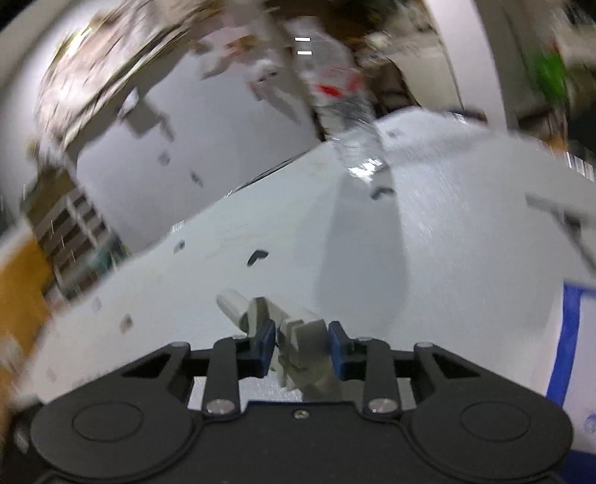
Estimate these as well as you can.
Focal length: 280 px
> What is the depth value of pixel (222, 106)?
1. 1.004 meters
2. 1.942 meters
1.
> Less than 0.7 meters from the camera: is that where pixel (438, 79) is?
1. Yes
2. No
2.
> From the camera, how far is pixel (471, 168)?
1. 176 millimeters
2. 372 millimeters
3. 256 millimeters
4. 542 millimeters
3.
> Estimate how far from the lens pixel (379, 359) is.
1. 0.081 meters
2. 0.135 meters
1.
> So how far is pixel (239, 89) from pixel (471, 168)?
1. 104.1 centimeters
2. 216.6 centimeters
1.
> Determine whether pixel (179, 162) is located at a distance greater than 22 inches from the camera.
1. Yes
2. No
1.
